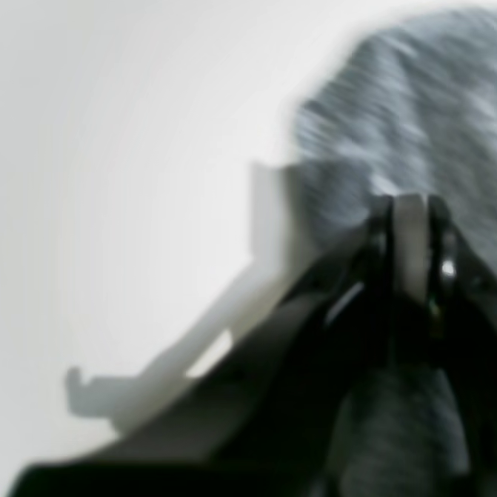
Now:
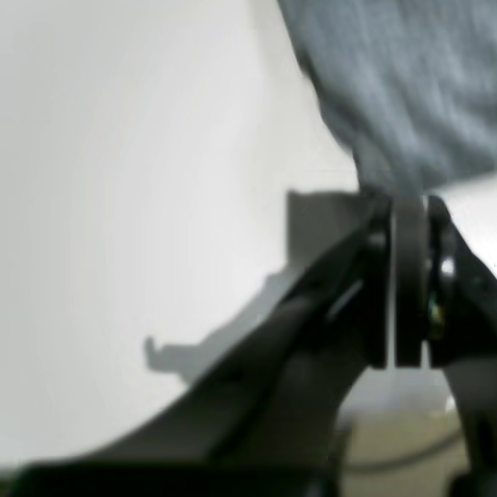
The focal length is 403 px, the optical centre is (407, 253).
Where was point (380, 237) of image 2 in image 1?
on the gripper
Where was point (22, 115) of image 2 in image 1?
out of view
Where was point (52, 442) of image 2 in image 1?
out of view
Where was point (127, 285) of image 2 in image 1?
out of view
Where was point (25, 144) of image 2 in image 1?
out of view
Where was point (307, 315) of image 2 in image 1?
on the gripper
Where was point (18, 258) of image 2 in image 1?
out of view
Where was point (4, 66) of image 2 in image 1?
out of view
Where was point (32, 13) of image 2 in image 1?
out of view
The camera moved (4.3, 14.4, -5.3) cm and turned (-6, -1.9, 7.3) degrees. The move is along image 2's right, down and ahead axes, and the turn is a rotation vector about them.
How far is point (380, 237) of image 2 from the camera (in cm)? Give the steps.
Match in image 1: it moves with the camera, so can't triangulate
Estimated depth: about 9.9 cm
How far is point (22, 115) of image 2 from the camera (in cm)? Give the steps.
Match in image 1: out of view, so can't triangulate
Estimated depth: about 18.6 cm
